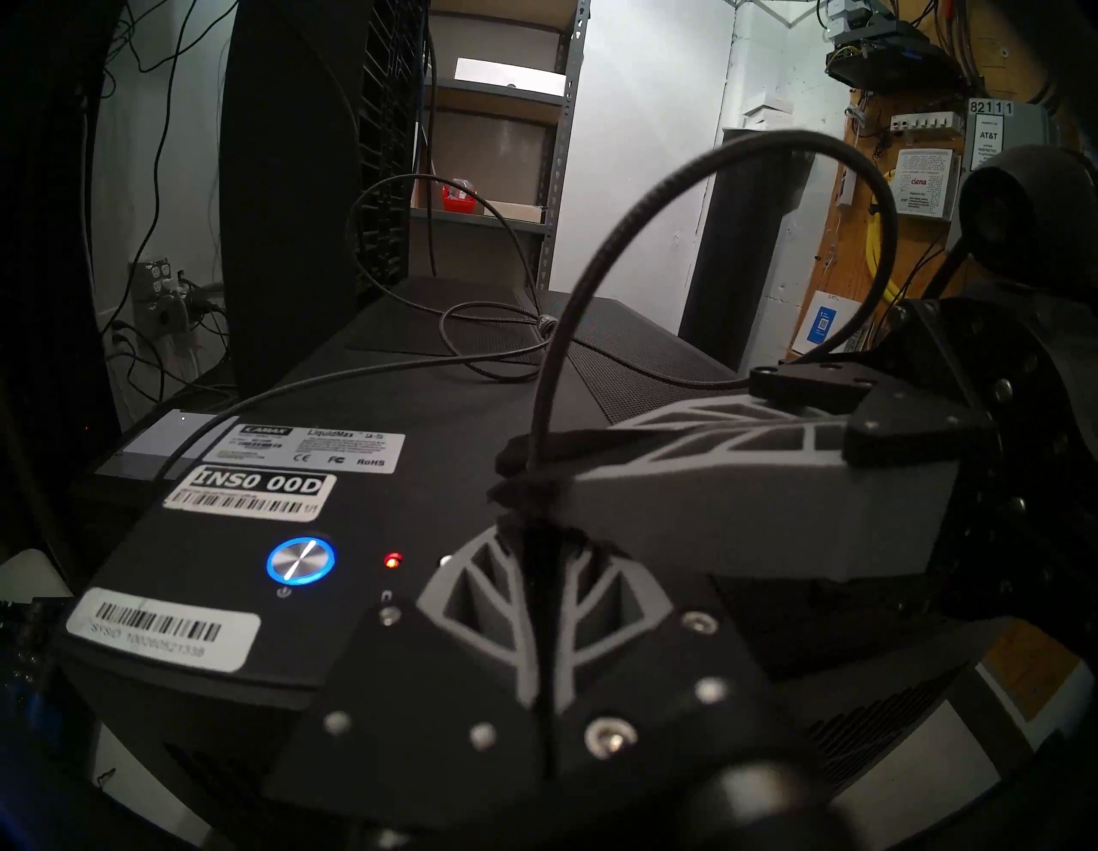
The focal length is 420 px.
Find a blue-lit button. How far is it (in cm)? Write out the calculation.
Location: (301, 559)
Opposite edges: (267, 572), (334, 550)
Apparent size = sqrt((334 - 267)^2 + (572 - 550)^2) = 71 px
Actual size: about 1.8 cm
Distance = focal length * actual size / apparent size = 420 * 1.8 / 71 = 10.6 cm
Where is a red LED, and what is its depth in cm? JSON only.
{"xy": [392, 559], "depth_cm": 11.2}
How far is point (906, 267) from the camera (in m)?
0.913
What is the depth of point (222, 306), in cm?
126.4
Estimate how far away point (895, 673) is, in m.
0.106
